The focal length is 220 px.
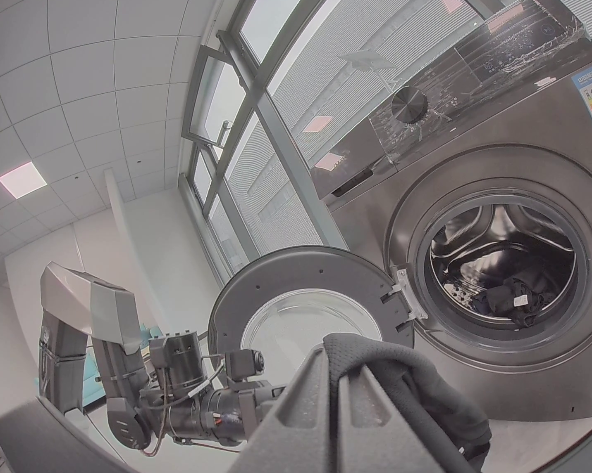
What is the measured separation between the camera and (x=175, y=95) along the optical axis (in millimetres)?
2188

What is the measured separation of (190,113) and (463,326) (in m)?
3.173

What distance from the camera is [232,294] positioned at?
42.4 centimetres

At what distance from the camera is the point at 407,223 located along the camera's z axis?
0.374 meters

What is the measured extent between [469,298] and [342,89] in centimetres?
131.1

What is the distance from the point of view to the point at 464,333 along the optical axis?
341 mm

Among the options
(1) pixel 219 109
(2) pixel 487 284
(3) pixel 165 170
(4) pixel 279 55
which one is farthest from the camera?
(3) pixel 165 170

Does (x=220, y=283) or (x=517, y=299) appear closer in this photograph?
(x=517, y=299)

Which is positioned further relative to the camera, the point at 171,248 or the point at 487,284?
the point at 171,248

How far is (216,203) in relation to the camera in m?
3.311

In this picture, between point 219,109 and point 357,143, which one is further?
point 219,109

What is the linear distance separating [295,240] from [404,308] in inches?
66.25

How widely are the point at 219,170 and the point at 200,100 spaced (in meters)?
0.942

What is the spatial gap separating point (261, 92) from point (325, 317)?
187.1 cm

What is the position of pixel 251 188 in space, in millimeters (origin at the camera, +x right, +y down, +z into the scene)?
(-512, -539, 2400)

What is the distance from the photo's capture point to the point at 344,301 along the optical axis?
1.322ft

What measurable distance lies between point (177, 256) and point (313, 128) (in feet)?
11.039

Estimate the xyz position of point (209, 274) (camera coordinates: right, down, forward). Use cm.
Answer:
(-158.7, 68.5, 382.5)

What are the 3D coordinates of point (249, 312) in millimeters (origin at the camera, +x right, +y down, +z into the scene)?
(-95, 152, 422)

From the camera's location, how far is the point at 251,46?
157.3 cm

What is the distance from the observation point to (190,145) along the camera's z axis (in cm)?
324.9

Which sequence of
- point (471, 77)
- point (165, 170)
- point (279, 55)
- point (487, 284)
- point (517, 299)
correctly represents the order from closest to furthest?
point (471, 77) < point (517, 299) < point (487, 284) < point (279, 55) < point (165, 170)

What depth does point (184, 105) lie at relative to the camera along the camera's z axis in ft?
7.944
